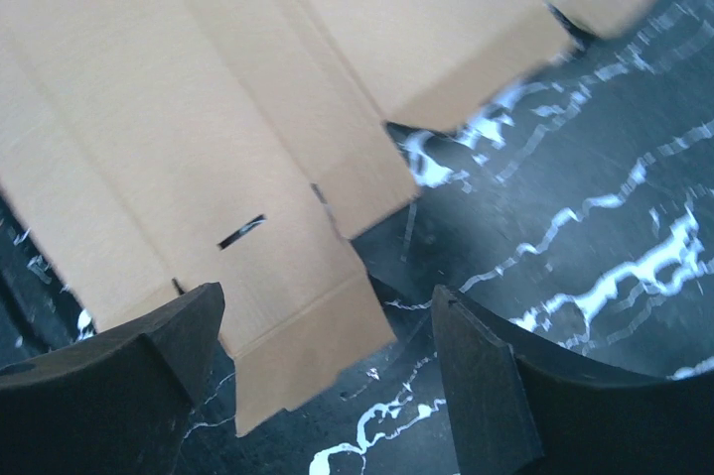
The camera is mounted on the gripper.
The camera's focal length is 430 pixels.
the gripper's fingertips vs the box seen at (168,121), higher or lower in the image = lower
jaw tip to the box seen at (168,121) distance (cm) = 15.3
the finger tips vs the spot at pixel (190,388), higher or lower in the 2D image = higher
